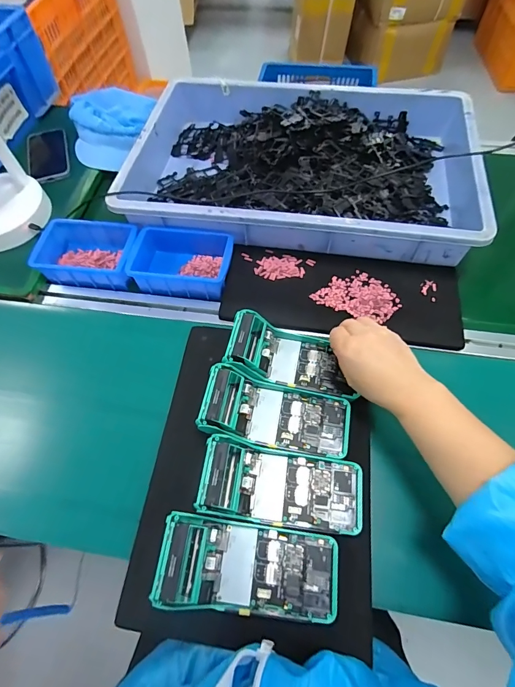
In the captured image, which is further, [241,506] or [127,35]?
[127,35]

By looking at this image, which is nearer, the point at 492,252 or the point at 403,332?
the point at 403,332

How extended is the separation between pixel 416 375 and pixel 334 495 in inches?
6.17

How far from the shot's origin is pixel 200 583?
0.33 m

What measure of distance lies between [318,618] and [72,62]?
1.43 meters

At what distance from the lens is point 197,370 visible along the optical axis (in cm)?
47.8

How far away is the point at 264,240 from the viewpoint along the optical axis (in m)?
0.57

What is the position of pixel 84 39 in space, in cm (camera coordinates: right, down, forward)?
(-51.8, -91.1, 108.1)

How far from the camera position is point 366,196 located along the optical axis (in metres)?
0.56

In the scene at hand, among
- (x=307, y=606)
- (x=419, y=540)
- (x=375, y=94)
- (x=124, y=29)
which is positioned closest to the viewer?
(x=307, y=606)

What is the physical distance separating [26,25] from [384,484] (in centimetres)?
96.2

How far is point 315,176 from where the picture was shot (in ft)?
1.93

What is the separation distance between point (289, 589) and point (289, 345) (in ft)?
0.89

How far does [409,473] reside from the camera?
1.359 ft

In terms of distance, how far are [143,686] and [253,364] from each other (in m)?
0.33

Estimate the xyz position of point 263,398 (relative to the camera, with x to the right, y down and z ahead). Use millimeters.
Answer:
(7, 69, 451)

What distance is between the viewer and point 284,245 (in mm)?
575

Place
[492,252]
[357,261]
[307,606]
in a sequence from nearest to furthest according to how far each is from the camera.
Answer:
[307,606] → [357,261] → [492,252]

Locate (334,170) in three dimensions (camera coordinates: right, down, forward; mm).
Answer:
(119, -267, 557)

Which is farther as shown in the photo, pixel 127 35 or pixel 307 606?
pixel 127 35

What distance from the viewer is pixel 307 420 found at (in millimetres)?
434

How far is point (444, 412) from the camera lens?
13.48 inches

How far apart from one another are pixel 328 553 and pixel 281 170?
0.56 m
